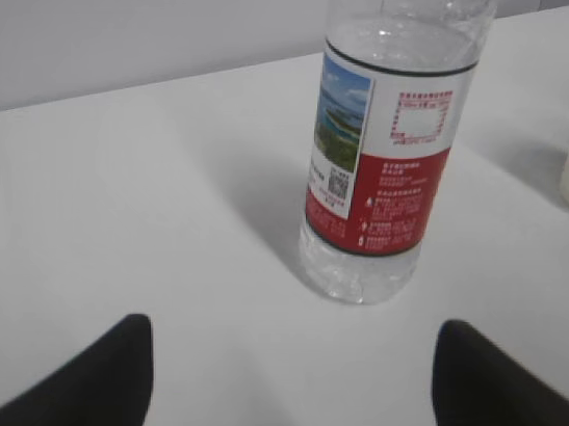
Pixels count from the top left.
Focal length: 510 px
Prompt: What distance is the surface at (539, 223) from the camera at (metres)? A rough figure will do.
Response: The surface at (539, 223) sits about 0.34 metres away.

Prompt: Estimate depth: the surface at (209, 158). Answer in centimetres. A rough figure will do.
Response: Close to 37 centimetres.

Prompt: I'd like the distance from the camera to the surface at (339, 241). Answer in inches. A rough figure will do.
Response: Estimated at 10 inches.

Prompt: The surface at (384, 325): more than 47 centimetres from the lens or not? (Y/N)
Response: N

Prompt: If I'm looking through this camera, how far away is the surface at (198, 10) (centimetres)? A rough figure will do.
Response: Maybe 49 centimetres.

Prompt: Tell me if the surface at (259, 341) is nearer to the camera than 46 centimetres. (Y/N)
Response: Y

